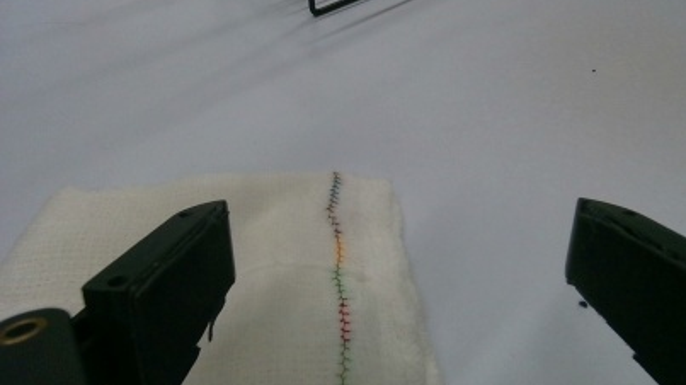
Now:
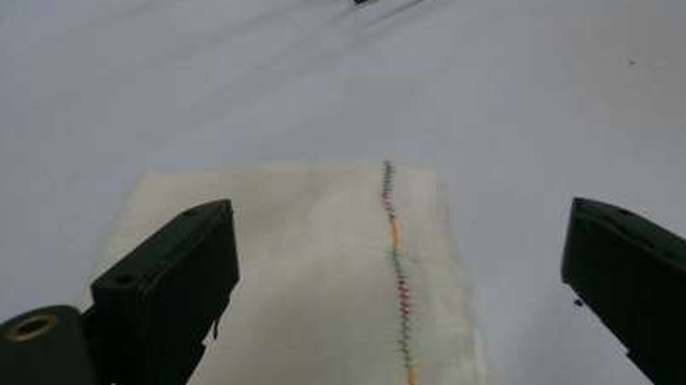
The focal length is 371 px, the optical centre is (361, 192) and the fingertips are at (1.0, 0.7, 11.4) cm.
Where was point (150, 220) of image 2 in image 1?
[57, 242]
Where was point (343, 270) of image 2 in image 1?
[276, 292]
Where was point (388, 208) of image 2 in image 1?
[334, 223]
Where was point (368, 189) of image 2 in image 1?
[312, 203]
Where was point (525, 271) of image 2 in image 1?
[486, 287]
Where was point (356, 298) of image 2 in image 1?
[290, 326]
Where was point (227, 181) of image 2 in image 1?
[152, 196]
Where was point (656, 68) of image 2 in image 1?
[619, 76]
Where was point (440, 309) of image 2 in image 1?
[386, 334]
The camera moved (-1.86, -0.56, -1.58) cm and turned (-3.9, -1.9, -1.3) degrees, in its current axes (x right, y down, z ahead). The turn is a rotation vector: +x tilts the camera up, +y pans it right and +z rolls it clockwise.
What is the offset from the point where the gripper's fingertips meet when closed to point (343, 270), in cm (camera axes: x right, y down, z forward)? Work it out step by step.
In image 1: (276, 292)
Lens distortion: small
Corrected for the turn = (276, 292) rotated by (3.9, 1.9, 1.3) degrees = (288, 263)
Parallax in x = 288 - 343 = -55 px
Pixels from centre = 288 - 361 = -73 px
Depth = (focal length * move right - pixels from centre * move ahead) / parallax = (371 * (-1.86) - (-73) * (-1.58)) / (-55) = (-690.06 - 115.34) / (-55) = -805.4 / (-55) = 14.6 cm
Right of the camera = (x - centre x) * depth / focal length = (343 - 361) * 14.6 / 371 = -0.7 cm
Down from the camera = (y - centre y) * depth / focal length = (270 - 192) * 14.6 / 371 = 3.1 cm
From the fingertips = (right, down, depth) - fingertips = (-0.7, 3.1, 14.6) - (1.0, 0.7, 11.4) = (-1.7, 2.4, 3.2) cm
Between the fingers? no
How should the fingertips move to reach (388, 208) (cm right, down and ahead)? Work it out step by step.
In image 1: (334, 223)
Lens distortion: small
Corrected for the turn = (334, 223) rotated by (3.9, 1.9, 1.3) degrees = (346, 197)
Parallax in x = 346 - 388 = -42 px
Pixels from centre = 346 - 361 = -15 px
Depth = (focal length * move right - pixels from centre * move ahead) / parallax = (371 * (-1.86) - (-15) * (-1.58)) / (-42) = (-690.06 - 23.7) / (-42) = -713.76 / (-42) = 17.0 cm
Right of the camera = (x - centre x) * depth / focal length = (388 - 361) * 17.0 / 371 = 1.2 cm
Down from the camera = (y - centre y) * depth / focal length = (208 - 192) * 17.0 / 371 = 0.7 cm
From the fingertips = (right, down, depth) - fingertips = (1.2, 0.7, 17.0) - (1.0, 0.7, 11.4) = (0.2, 0.0, 5.6) cm
Between the fingers? no
